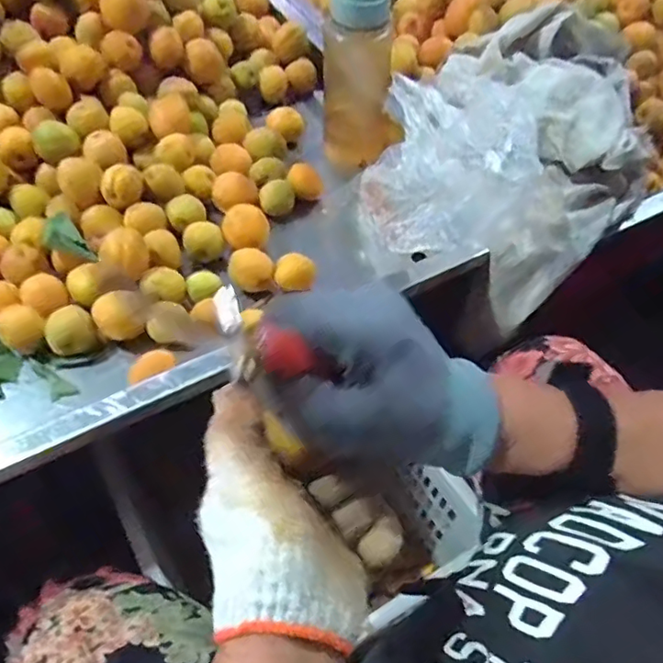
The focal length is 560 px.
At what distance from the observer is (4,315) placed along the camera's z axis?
0.552 meters

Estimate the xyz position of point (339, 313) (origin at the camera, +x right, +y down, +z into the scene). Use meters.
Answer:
(0.003, -0.007, 0.245)

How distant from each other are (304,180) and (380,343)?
0.492 metres

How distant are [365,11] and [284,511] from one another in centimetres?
58.8

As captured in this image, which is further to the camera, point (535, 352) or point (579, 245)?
point (579, 245)

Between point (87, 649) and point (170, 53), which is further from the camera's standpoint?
point (170, 53)

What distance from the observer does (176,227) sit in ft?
2.182

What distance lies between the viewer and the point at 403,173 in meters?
0.633

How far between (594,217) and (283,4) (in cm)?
66.8

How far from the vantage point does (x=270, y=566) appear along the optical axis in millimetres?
216

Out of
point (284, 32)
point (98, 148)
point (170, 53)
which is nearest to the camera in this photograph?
point (98, 148)

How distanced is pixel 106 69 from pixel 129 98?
4.7cm

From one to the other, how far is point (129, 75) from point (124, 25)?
0.205 ft

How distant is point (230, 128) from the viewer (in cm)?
76.9

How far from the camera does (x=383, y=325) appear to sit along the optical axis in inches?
9.84

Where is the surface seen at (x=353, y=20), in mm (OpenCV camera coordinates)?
(25, -333, 644)

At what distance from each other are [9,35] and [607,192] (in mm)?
736

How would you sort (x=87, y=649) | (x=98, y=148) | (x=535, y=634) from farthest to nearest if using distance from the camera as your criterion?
(x=98, y=148), (x=87, y=649), (x=535, y=634)

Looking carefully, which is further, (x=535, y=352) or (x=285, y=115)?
(x=285, y=115)

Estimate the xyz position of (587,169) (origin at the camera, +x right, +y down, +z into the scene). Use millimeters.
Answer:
(282, -176, 637)

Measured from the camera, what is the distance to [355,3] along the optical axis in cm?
63.7

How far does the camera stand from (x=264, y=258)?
611 millimetres

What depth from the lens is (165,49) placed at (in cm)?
76.2
